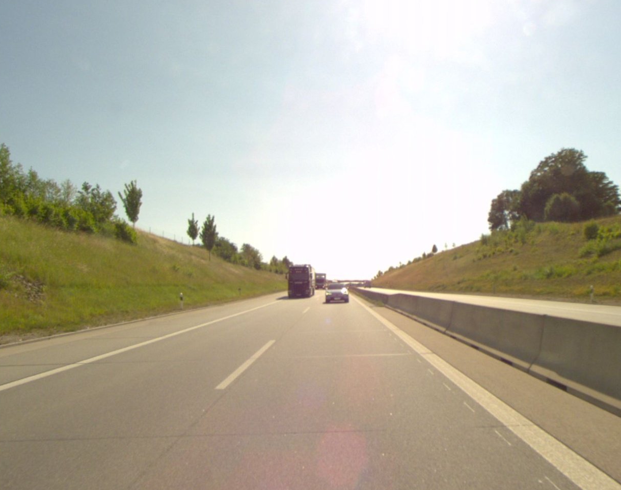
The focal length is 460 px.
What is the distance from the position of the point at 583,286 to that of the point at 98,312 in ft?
113

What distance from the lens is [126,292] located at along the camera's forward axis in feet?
95.5

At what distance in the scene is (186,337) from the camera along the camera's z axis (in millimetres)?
15478

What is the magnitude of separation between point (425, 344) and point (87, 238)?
3266cm

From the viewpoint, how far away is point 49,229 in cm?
3397

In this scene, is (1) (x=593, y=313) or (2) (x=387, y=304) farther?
(2) (x=387, y=304)

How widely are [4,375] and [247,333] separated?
293 inches

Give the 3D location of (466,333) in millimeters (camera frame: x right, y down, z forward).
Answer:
(4022, 2269, 11445)

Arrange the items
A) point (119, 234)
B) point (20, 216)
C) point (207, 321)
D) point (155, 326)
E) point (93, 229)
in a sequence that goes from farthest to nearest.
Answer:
point (119, 234) → point (93, 229) → point (20, 216) → point (207, 321) → point (155, 326)

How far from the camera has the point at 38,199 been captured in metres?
39.3

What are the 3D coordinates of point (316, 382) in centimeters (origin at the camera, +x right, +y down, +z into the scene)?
(13, 233, 767)

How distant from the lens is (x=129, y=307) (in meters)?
25.4

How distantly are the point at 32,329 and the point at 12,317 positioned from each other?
137 cm

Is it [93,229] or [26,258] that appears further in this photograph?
[93,229]

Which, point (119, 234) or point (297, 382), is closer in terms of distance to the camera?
point (297, 382)

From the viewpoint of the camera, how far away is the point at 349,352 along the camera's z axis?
10596 millimetres

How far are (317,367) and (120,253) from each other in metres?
34.1

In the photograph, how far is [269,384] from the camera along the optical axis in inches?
299

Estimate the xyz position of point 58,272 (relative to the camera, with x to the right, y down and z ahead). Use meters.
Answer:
(-13.02, 1.57, 24.97)

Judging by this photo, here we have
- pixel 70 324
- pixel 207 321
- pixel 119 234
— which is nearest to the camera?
pixel 70 324

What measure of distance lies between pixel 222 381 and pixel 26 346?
9.69 metres

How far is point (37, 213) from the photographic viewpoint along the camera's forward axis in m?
35.6

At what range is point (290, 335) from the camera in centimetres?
1470
